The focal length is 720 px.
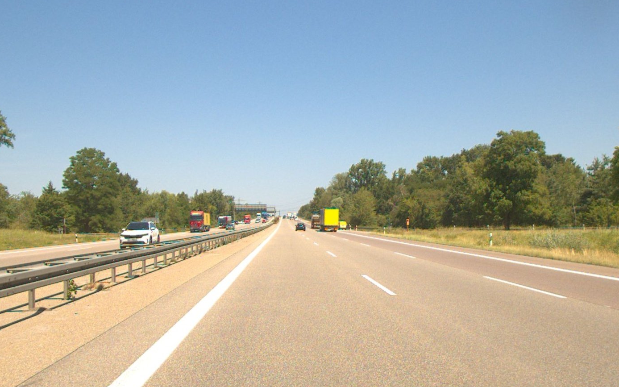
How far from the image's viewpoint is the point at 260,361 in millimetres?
7955

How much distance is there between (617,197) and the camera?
55.4 metres

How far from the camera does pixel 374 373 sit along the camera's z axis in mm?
7329

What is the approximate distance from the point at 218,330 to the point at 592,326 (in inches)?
225

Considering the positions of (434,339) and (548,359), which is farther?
(434,339)

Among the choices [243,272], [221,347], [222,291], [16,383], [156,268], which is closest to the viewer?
[16,383]

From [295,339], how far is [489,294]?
7758 millimetres

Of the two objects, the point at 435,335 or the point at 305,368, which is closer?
the point at 305,368

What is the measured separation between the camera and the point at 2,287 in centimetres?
1015

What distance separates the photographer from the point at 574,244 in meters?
38.6

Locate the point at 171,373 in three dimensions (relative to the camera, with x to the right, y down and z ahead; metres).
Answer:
(-1.40, 1.74, 7.23)

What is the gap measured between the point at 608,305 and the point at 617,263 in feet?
51.2

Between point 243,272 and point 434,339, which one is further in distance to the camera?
point 243,272

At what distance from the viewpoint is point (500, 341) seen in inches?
369

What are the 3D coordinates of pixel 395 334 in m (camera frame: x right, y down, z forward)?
(1.18, 1.85, 9.85)

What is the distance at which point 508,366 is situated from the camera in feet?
25.5

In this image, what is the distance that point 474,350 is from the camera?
8.65 metres

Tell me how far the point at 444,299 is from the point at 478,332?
4.57 meters

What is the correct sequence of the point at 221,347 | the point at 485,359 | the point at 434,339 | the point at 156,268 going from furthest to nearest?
the point at 156,268 → the point at 434,339 → the point at 221,347 → the point at 485,359

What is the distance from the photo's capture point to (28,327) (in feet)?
34.0

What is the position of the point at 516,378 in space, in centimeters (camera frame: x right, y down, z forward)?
(207, 177, 719)

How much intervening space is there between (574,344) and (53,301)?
31.8 ft

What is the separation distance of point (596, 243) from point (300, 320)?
29381 mm
